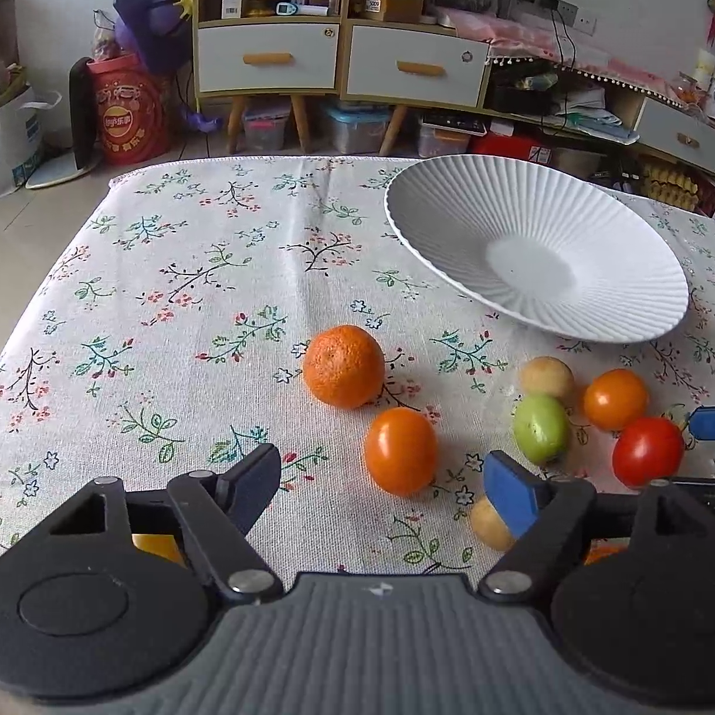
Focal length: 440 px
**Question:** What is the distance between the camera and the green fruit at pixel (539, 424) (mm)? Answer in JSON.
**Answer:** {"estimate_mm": 180}

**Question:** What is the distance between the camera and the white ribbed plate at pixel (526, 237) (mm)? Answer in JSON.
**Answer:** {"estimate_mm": 306}

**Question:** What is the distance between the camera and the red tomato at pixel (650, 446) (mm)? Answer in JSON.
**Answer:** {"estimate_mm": 167}

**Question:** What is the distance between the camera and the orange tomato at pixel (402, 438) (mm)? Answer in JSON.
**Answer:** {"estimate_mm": 164}

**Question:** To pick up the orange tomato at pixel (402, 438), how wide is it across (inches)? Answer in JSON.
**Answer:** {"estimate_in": 1.1}

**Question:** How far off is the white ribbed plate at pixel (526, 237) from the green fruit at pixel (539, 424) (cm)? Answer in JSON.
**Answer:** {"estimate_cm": 17.7}

